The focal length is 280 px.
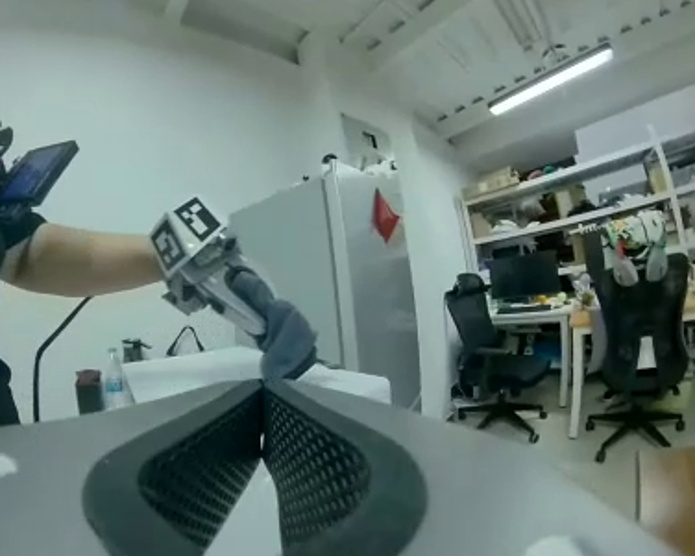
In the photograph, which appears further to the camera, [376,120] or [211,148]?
[376,120]

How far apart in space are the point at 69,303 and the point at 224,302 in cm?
86.4

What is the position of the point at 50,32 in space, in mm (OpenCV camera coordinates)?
(-1246, -1115, 509)

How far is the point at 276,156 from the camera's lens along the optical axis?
134.6cm

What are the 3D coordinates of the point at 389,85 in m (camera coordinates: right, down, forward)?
(0.381, -1.427, 1.894)

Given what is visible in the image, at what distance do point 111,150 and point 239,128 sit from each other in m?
0.63

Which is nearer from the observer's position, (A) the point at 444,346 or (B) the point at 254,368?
(B) the point at 254,368

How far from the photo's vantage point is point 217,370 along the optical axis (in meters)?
0.47

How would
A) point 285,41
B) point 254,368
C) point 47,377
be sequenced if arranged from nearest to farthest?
point 254,368 → point 47,377 → point 285,41

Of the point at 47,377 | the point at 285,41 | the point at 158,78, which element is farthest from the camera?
the point at 285,41

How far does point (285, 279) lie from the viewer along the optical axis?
851 millimetres

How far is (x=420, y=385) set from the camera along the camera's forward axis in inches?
43.53

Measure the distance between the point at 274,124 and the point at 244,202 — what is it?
52.6 centimetres

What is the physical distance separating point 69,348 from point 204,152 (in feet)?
3.22

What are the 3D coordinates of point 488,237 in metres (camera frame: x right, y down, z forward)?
(1.383, -0.369, 2.712)

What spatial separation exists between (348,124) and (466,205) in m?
1.82

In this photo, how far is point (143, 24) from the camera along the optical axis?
2.735 ft

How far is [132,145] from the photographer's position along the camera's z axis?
83.4cm

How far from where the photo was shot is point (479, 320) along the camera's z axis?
206.6 cm

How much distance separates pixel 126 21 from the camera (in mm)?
771

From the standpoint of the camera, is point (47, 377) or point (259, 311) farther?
point (47, 377)

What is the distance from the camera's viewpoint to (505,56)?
193.6cm

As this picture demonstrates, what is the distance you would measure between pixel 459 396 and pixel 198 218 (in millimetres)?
2536
